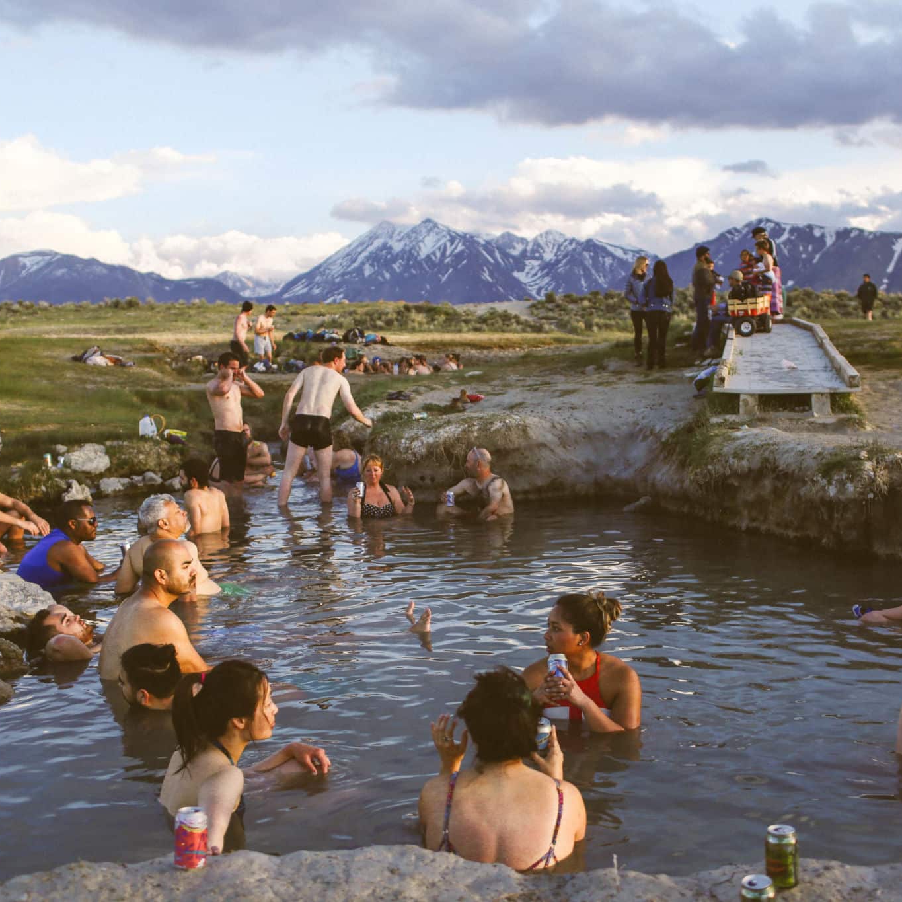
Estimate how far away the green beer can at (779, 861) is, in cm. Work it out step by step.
Opposite edges: (780, 824), (783, 889)
True span ≈ 24.7 cm
Span in pixels = √((783 - 780)² + (889 - 824)²) = 65 px
Focal length ≈ 1080 px
Distance from the camera = focal length × true span / span in pixels = 1080 × 24.7 / 65 = 410.4 cm
